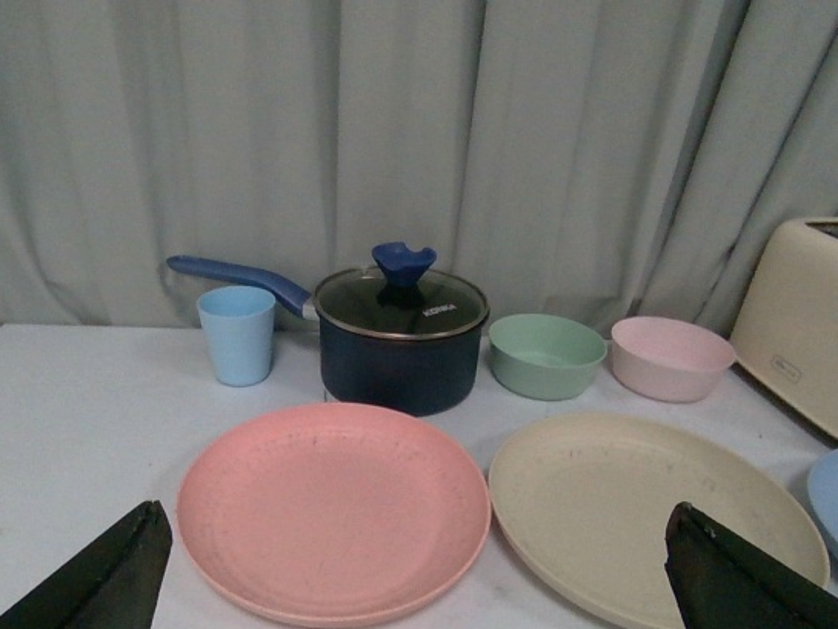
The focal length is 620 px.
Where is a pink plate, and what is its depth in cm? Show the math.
Position in the image: (334, 511)
Edges: (177, 515), (489, 515)
Size in the image = 489 − 177 = 312 px
Real size ≈ 21.7 cm
Distance from the camera = focal length × real size / size in the image = 620 × 21.7 / 312 = 43.1 cm
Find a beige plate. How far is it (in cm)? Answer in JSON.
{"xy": [628, 517], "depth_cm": 46.1}
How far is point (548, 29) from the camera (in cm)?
52.3
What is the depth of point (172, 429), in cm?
56.1
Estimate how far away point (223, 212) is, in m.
0.626
